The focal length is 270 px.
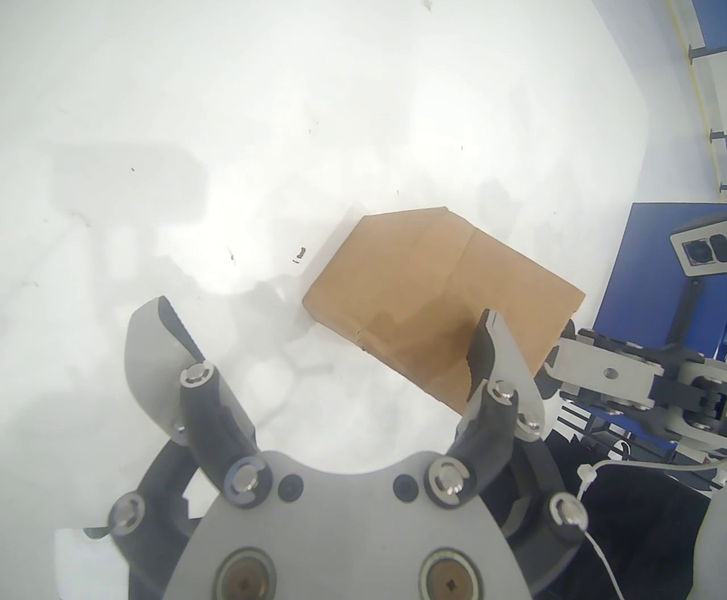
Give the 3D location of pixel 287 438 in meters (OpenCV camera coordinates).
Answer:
(-0.053, 0.111, 0.214)

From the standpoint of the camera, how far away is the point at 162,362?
0.246ft

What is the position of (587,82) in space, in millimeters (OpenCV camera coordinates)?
(279, -259, 293)

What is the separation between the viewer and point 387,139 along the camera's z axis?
195 mm

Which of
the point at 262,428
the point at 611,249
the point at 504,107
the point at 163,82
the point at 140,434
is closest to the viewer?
the point at 163,82

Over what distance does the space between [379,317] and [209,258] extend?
0.106 meters

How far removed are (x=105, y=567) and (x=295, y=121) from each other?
354 mm

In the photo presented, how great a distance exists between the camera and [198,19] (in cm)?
13.0

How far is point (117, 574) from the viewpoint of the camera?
7.31 inches

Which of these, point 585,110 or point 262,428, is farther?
point 585,110

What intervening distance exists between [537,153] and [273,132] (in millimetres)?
274

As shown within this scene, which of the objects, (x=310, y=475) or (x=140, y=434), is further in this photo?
(x=140, y=434)

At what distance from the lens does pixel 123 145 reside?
130 millimetres

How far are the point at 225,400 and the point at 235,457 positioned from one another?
1.7 centimetres

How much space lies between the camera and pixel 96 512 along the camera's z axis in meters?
0.158

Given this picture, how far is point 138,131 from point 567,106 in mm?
405

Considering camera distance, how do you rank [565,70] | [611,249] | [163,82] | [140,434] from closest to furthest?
[163,82], [140,434], [565,70], [611,249]

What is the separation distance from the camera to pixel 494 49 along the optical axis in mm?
220

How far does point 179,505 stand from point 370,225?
6.60 inches

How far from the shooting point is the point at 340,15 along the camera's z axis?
16.0cm

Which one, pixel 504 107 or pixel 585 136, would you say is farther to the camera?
pixel 585 136

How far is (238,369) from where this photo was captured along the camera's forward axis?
183 mm

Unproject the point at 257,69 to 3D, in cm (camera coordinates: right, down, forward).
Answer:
(-5.5, -13.2, 14.9)
